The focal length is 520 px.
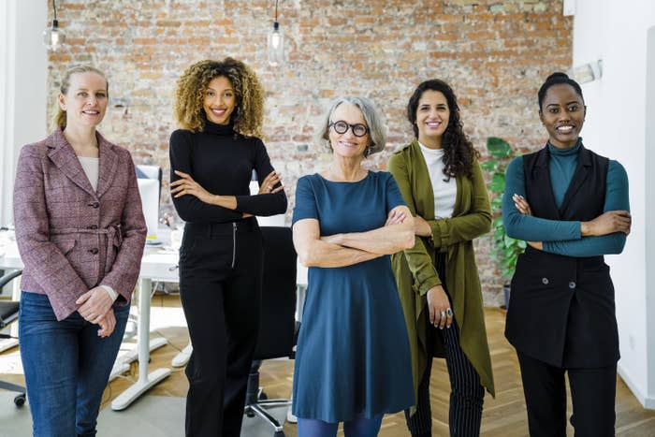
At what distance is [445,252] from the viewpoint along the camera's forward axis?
224 cm

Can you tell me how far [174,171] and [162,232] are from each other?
222 centimetres

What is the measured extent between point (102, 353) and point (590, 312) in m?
1.79

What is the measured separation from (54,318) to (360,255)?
1.06 m

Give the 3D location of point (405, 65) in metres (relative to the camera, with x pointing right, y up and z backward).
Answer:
(0.86, 1.69, -5.77)

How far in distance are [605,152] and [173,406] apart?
372 centimetres

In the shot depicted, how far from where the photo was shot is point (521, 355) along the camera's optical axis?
205cm

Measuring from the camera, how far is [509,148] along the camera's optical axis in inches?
221

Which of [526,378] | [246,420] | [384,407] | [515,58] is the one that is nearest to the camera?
[384,407]

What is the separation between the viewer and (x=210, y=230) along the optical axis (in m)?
2.14

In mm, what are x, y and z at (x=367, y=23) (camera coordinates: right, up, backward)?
(442, 2163, -5801)

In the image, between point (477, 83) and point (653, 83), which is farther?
point (477, 83)

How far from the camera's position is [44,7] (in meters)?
5.99

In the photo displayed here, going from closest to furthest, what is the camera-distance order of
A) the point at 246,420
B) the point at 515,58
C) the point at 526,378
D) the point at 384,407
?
1. the point at 384,407
2. the point at 526,378
3. the point at 246,420
4. the point at 515,58

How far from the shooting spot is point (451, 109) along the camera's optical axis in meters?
2.33

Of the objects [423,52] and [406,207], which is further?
[423,52]

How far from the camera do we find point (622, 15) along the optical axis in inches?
146

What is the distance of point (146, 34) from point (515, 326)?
549cm

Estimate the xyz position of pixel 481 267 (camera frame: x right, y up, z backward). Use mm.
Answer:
(1706, -539, -5785)

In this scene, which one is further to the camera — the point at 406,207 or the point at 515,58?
the point at 515,58

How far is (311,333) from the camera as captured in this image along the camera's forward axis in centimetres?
171

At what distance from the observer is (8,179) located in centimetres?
558

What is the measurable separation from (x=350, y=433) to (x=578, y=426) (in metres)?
0.86
